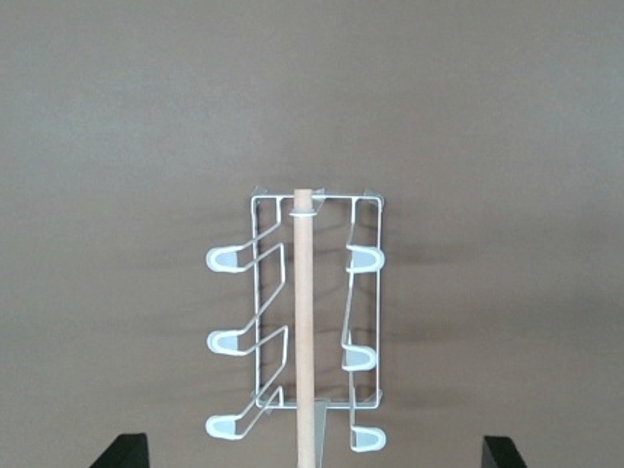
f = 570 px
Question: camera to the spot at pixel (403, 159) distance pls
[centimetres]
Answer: 58.1 centimeters.

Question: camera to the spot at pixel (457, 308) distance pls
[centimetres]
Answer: 59.4 centimeters.

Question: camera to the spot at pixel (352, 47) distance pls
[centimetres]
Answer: 57.3 centimeters.

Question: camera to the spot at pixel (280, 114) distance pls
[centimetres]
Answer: 58.6 centimeters.

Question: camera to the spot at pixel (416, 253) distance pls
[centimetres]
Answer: 59.1 centimeters.

